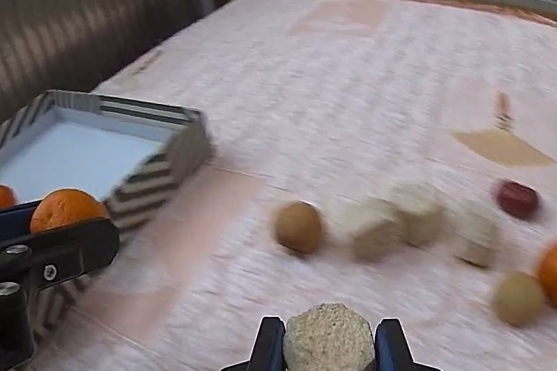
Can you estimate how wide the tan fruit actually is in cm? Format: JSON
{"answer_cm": 3.0}
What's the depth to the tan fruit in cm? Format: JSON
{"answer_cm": 21.4}
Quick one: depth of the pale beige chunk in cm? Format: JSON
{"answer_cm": 11.0}
